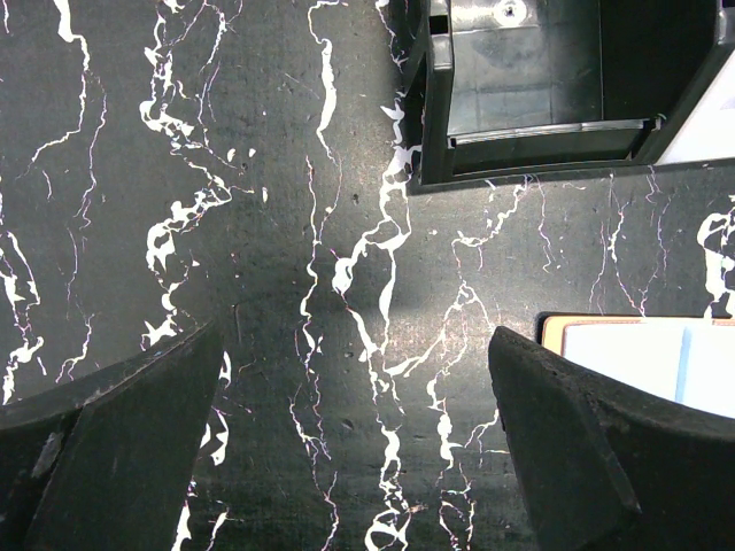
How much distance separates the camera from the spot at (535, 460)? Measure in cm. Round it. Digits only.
11
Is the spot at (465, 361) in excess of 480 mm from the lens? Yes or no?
no
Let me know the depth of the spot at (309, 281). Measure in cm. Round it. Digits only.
26
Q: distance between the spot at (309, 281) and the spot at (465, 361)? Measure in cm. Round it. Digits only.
10
